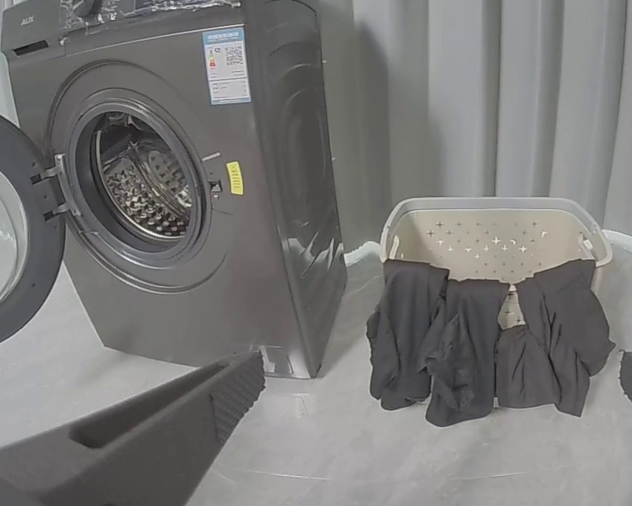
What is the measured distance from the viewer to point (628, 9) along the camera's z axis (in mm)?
699

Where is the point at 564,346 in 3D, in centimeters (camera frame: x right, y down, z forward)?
(36.7, 16.3, 51.4)

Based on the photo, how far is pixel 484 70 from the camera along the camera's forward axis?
2.886 feet

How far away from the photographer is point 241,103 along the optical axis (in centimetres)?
56.5

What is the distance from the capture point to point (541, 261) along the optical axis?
74.3cm

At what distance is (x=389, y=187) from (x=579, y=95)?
0.64 meters

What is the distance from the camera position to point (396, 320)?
590mm

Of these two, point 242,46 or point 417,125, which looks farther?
point 417,125

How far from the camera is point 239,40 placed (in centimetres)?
51.4

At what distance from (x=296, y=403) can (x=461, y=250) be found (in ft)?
1.58

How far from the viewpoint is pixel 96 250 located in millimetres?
848

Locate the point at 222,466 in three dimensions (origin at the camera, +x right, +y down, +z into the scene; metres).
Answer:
(-0.193, 0.408, 0.732)

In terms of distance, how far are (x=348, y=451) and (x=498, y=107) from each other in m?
0.96

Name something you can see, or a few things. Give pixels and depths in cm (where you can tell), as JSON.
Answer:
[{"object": "clothes", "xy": [486, 341], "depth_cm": 55.7}, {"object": "machine", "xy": [165, 159]}, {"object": "basket", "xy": [490, 235], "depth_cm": 75.5}]

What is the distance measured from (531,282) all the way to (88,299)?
979 mm

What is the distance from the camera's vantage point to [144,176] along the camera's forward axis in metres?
1.00

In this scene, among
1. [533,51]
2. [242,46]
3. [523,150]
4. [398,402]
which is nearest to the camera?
[242,46]

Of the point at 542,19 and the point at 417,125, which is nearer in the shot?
the point at 542,19
